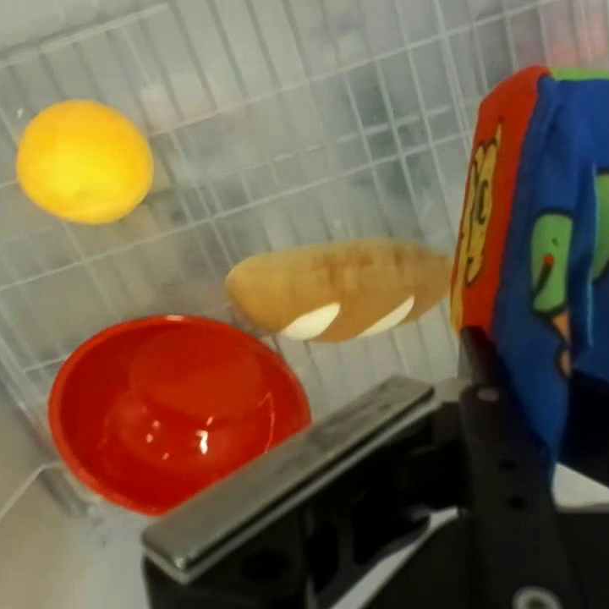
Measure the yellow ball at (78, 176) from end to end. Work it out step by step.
Real size ≈ 6.4 cm
Edge pixels: (59, 218), (111, 108)
Apparent size = sqrt((111 - 59)^2 + (218 - 108)^2) = 122 px
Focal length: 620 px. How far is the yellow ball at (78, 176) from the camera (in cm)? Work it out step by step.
Distance from the camera = focal length * real size / apparent size = 620 * 6.4 / 122 = 32.5 cm
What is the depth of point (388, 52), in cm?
35.9
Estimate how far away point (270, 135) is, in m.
0.373
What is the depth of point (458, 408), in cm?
11.8
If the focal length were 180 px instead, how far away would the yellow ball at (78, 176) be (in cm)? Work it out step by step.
Distance from the camera = focal length * real size / apparent size = 180 * 6.4 / 122 = 9.4 cm
